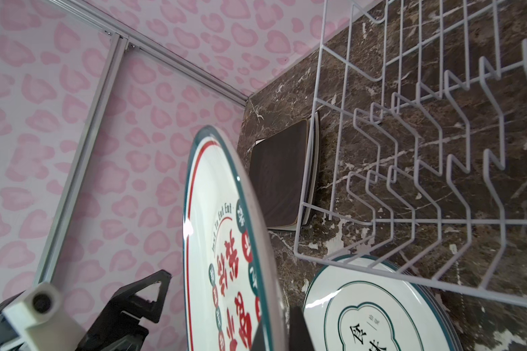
how should u move the fingers to reach the pale plate at (386,344) (side, height, depth)
The move is 12.7 cm right, 18.1 cm down and 9.8 cm forward.

distance left right from fingers to the dish rack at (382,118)?
Should be 15.9 cm right.

Does the TCP fall short of the dish rack after 60 cm along its heading? True or false?
false

